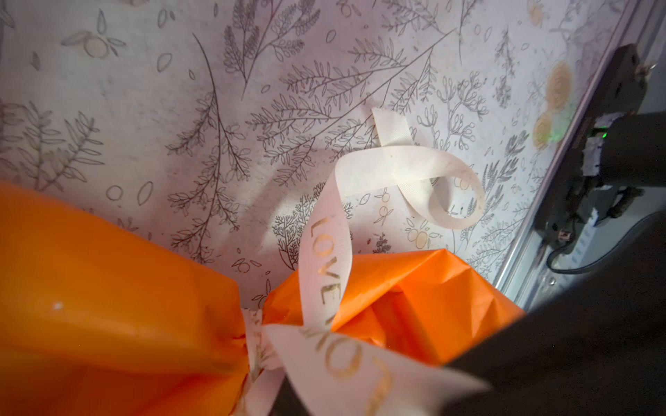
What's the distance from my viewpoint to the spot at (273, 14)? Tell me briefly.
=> About 12 cm.
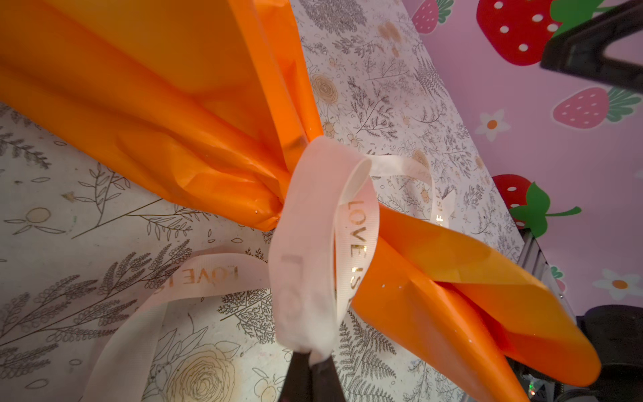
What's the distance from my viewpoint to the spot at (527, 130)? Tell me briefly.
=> About 47 cm.
